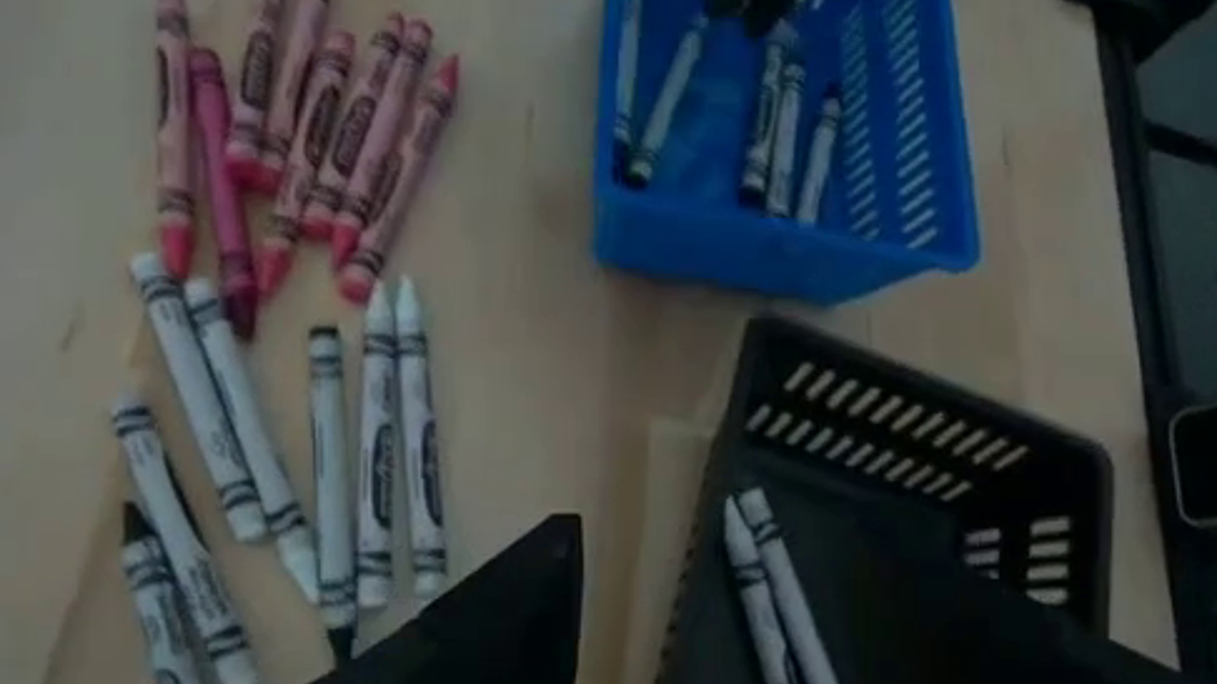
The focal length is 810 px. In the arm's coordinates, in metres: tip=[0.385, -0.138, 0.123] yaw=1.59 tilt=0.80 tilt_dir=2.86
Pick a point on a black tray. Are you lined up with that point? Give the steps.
Black tray: at (902, 582)
Spot straight below the gripper: (549, 660)
Error right in the image ≈ 0.010 m
Error up in the image ≈ -0.008 m (measured parallel to the ground, though from here the point appears above the landing spot)
Image right, in the arm's axes = (cos(yaw), sin(yaw)) = (cos(1.59), sin(1.59)) = (-0.019, 1.000)
Image up, in the arm's axes = (-sin(yaw), cos(yaw)) = (-1.000, -0.019)
Move = error right × image right + error up × image up = 0.010 × (-0.019, 1.000) + (-0.008) × (-1.000, -0.019) = (0.008, 0.010) m
Target = tip + move = (0.385, -0.138) + (0.008, 0.010) = (0.393, -0.128) m
Length of the move = √(0.008² + 0.010²) = 0.013 m
Lined up (within 0.02 m)? 0.013 < 0.02, so yes
